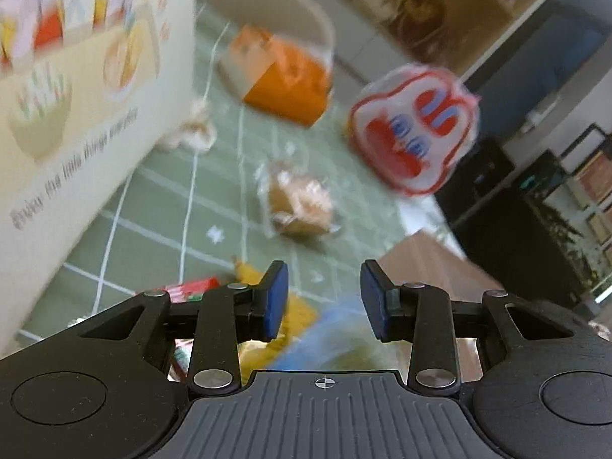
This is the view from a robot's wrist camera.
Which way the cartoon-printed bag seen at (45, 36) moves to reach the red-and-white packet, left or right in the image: right.
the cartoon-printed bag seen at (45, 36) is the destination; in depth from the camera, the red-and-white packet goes closer
